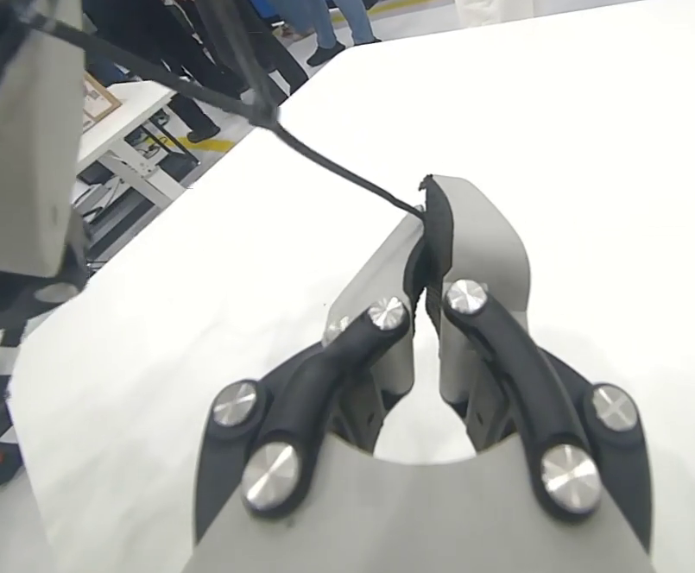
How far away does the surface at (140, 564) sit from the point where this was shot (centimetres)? Maybe 28.0cm.
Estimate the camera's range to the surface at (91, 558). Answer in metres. It's about 0.305m away.
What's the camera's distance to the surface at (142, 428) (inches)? Depth: 13.5in.
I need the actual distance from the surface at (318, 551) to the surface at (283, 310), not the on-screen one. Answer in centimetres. That's roughly 26.6cm.
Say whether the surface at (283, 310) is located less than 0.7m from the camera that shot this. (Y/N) Y
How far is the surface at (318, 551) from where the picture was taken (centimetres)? Depth: 6.2cm.
